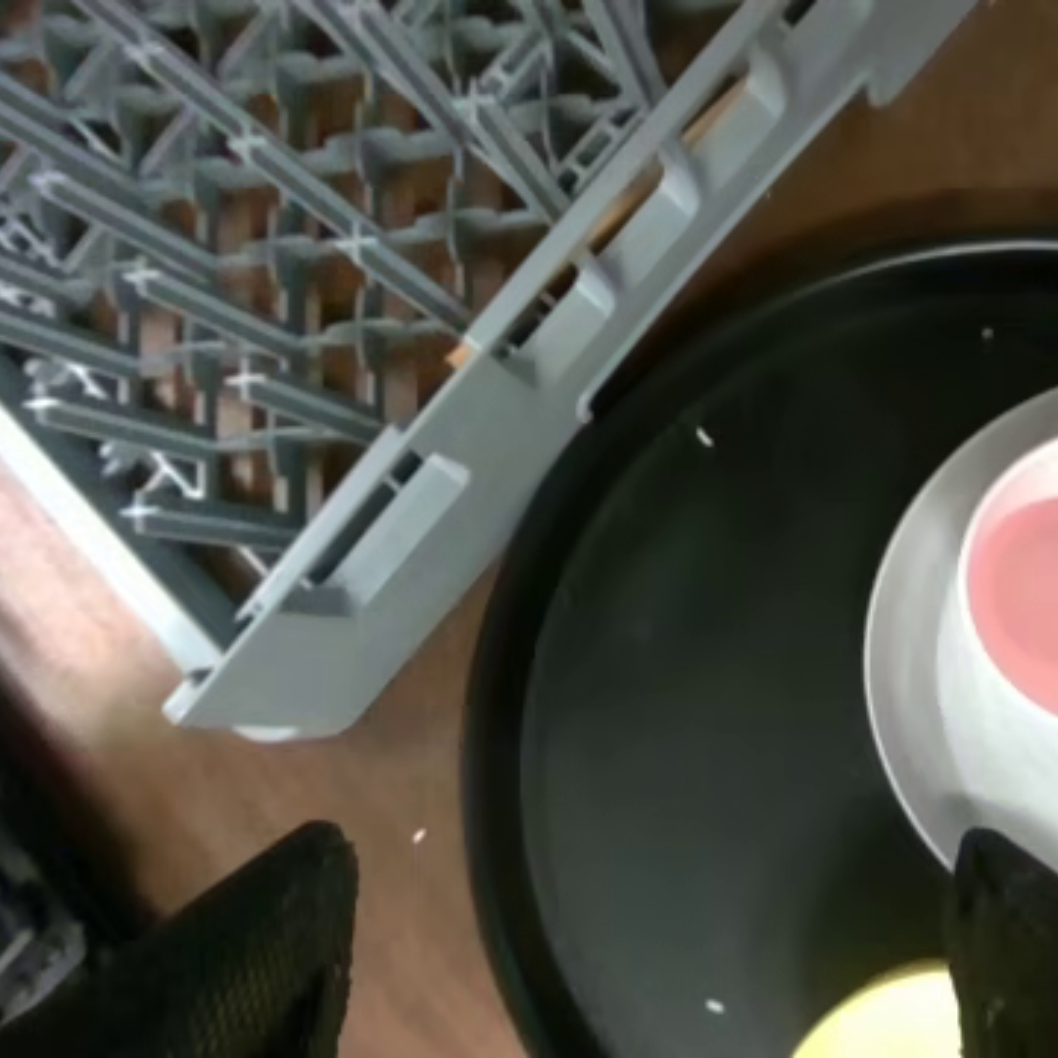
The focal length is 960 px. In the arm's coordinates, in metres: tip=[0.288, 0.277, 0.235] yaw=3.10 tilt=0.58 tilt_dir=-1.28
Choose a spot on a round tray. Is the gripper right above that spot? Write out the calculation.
Round tray: pixel (706, 871)
Going straight down, the gripper lands at: (791, 708)
Offset right in the image ≈ -0.030 m
Offset up in the image ≈ -0.057 m
Image right, in the arm's axes = (cos(yaw), sin(yaw)) = (cos(3.10), sin(3.10)) = (-0.999, 0.042)
Image up, in the arm's axes = (-sin(yaw), cos(yaw)) = (-0.042, -0.999)
Move = offset right × image right + offset up × image up = -0.030 × (-0.999, 0.042) + (-0.057) × (-0.042, -0.999) = (0.032, 0.056) m
Target = tip + move = (0.288, 0.277) + (0.032, 0.056) = (0.320, 0.333) m
Distance to move = √(0.032² + 0.056²) = 0.064 m
Lined up (within 0.02 m)? 0.064 ≥ 0.02, so no
